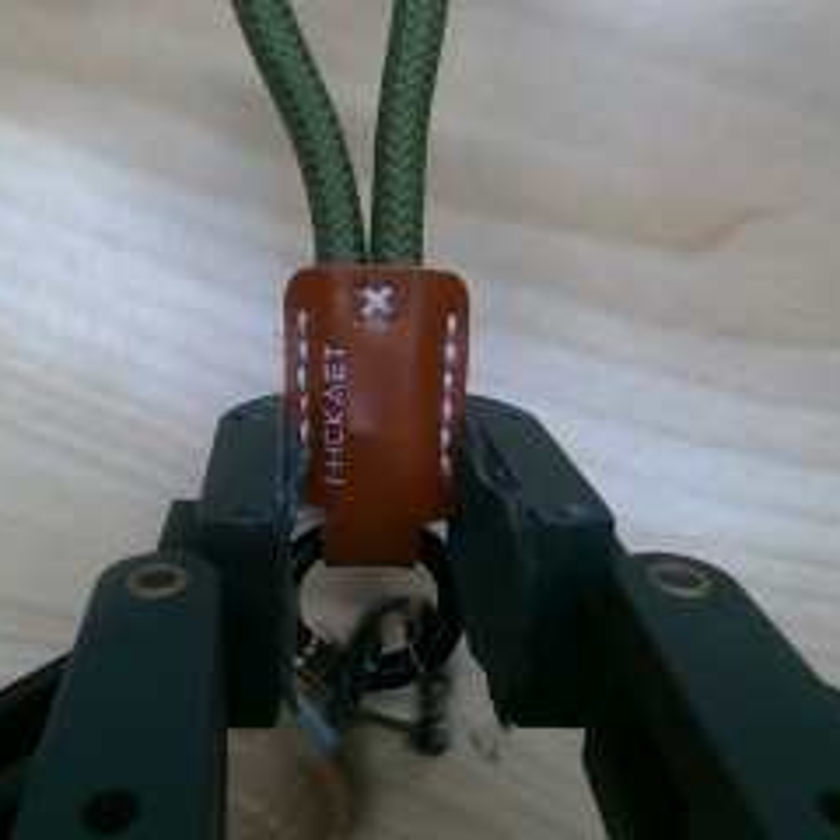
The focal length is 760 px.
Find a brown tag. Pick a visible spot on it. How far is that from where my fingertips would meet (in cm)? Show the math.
Where the fingertips would meet: at (370, 463), depth ~ 11.2 cm
Brown tag: at (376, 316), depth ~ 9.0 cm
Forward = object depth - fingertip depth = 9.0 - 11.2 = -2.2 cm
Right of the fingertips ~ -0.1 cm
Down from the fingertips ~ -1.9 cm
Total distance = sqrt(forward**2 + right**2 + down**2) = sqrt((-2.2)**2 + (-0.1)**2 + (-1.9)**2) = 2.9 cm
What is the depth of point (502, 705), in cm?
8.1
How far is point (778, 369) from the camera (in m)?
0.132
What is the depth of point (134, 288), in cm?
13.7
